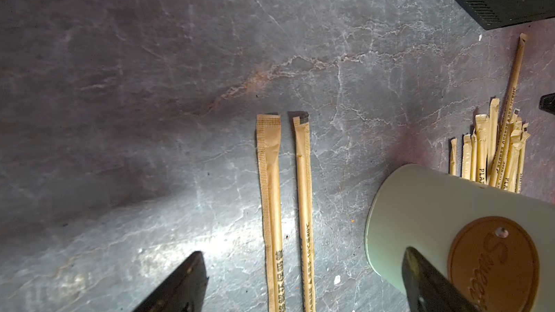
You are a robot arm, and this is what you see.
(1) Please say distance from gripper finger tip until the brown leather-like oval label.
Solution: ~11.3 cm
